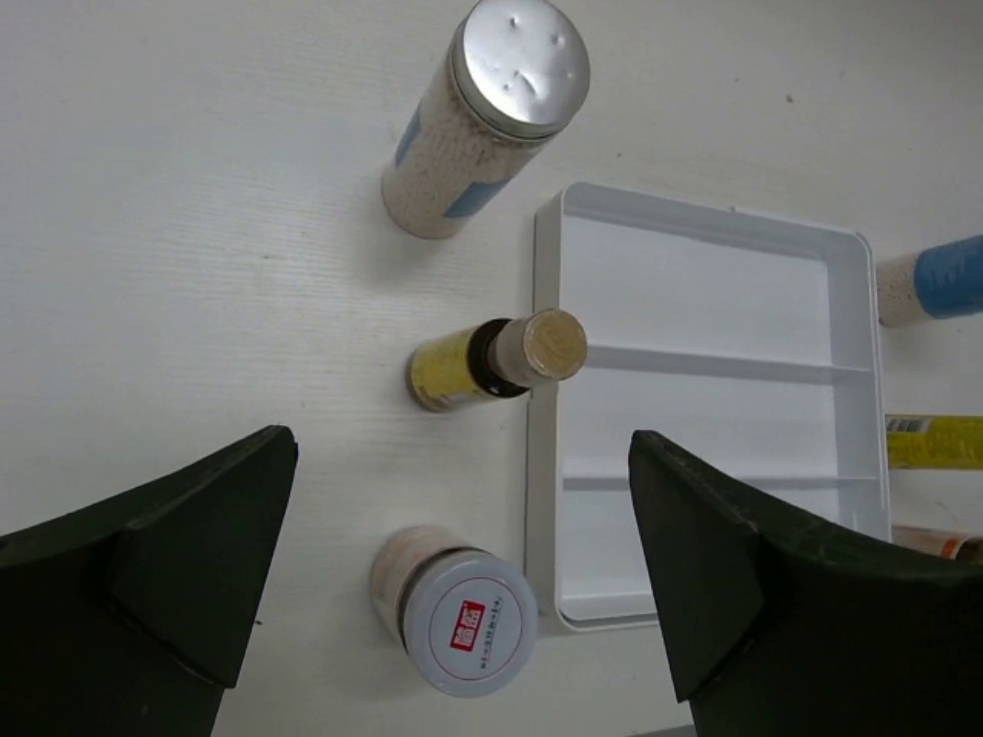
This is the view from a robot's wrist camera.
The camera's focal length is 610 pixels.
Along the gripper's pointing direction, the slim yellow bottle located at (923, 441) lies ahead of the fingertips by 6.3 in.
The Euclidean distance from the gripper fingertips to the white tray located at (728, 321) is 14.0 in.
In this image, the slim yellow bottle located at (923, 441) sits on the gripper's right.
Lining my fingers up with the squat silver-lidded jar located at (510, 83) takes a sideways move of 0.6 in to the right.
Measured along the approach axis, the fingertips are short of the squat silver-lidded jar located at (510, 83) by 6.1 in.
